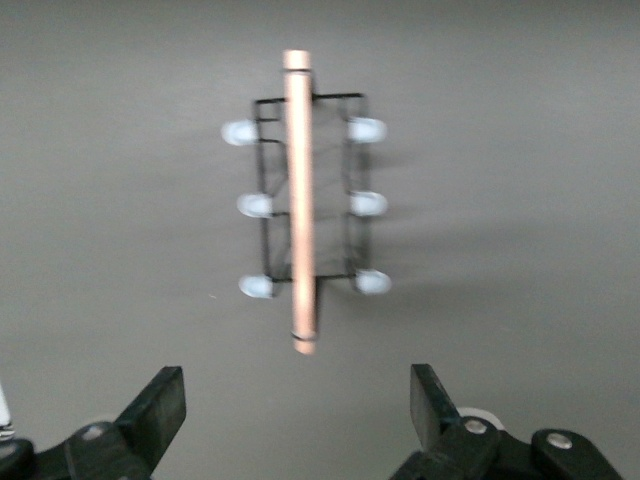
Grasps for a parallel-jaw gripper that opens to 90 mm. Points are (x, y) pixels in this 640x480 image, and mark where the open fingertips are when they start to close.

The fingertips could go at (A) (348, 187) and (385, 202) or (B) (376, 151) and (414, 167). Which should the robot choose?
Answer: A

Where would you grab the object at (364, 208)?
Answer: [[342, 201], [387, 198]]

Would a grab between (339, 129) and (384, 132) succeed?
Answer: Yes

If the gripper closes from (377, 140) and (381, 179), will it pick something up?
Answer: No

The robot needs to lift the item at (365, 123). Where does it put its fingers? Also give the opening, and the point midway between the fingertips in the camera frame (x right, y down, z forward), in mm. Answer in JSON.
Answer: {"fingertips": [[361, 153], [362, 110]], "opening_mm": 38, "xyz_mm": [36, -103, 356]}

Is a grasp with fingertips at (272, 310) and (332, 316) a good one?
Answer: No

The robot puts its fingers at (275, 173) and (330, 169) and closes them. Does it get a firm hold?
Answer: Yes

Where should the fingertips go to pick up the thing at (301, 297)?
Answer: [[284, 209], [323, 209]]

